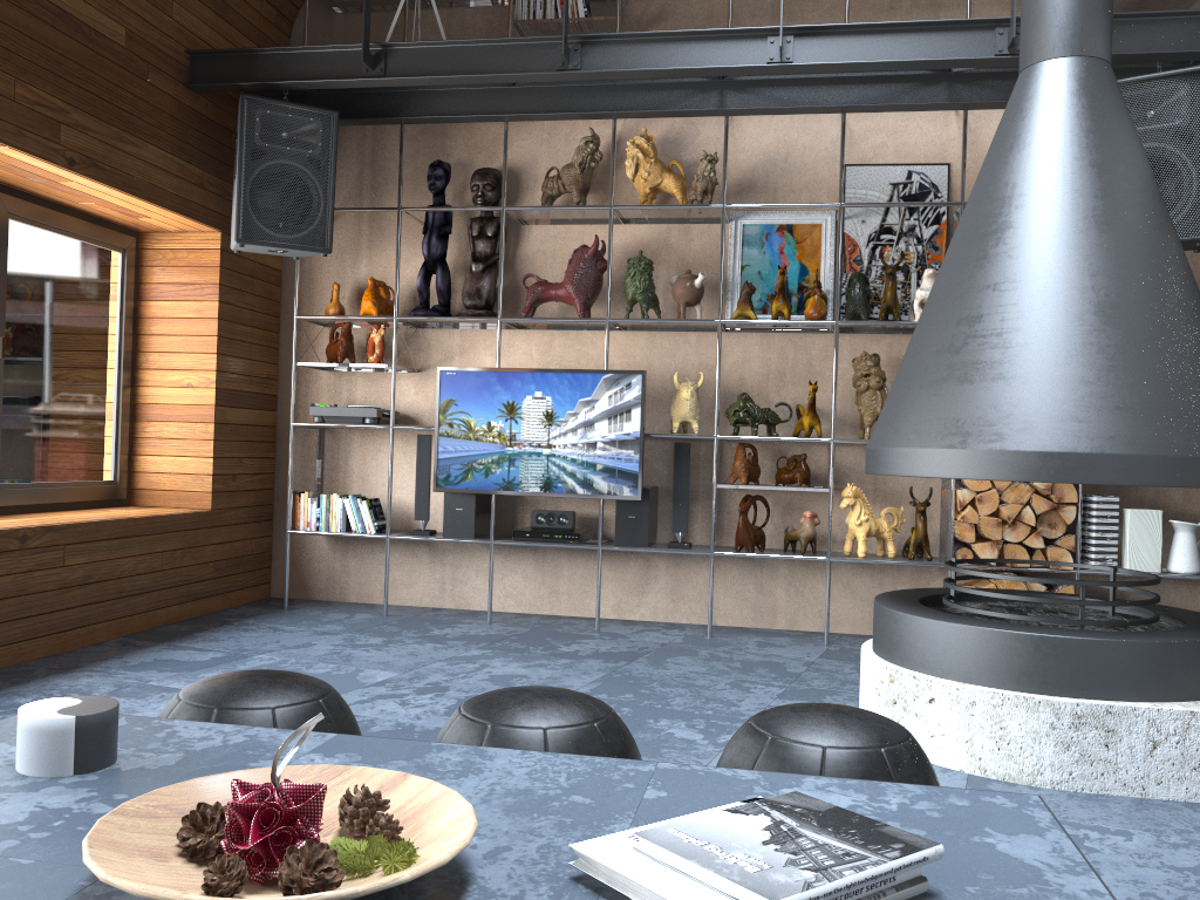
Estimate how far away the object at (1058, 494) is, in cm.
495.3
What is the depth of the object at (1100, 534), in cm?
490.8
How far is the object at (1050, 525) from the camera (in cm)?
499.5
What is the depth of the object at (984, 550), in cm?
501.6
